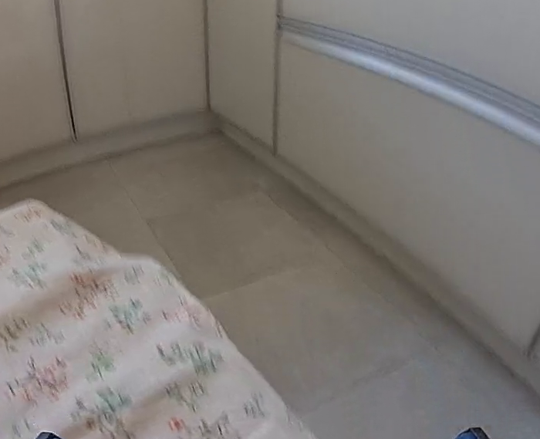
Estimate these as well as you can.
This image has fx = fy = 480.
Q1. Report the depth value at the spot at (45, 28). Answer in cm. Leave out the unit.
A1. 103.8

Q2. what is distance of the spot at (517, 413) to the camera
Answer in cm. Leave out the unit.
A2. 60.9

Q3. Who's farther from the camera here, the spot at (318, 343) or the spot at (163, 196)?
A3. spot at (163, 196)

